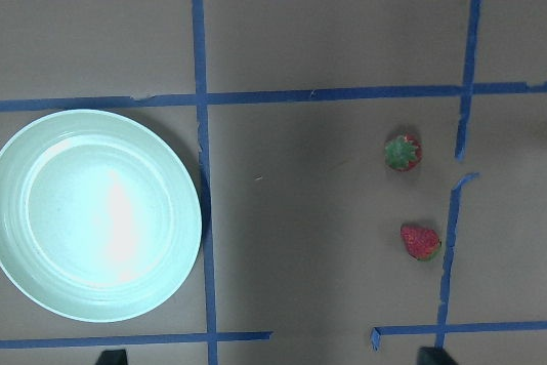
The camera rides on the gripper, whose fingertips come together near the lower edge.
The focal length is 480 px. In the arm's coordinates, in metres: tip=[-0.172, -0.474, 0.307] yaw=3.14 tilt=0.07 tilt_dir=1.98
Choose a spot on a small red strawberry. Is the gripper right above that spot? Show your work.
Small red strawberry: at (423, 243)
Going straight down, the gripper lands at: (247, 198)
Offset right in the image ~ 0.164 m
Offset up in the image ~ -0.042 m
Image right, in the arm's axes = (cos(yaw), sin(yaw)) = (cos(3.14), sin(3.14)) = (-1.000, 0.002)
Image up, in the arm's axes = (-sin(yaw), cos(yaw)) = (-0.002, -1.000)
Move = offset right * image right + offset up * image up = 0.164 * (-1.000, 0.002) + (-0.042) * (-0.002, -1.000) = (-0.164, 0.042) m
Goal = tip + move = (-0.172, -0.474) + (-0.164, 0.042) = (-0.336, -0.432) m
Length of the move = sqrt((-0.164)**2 + 0.042**2) = 0.169 m
Lined up (within 0.02 m)? 0.169 >= 0.02, so no
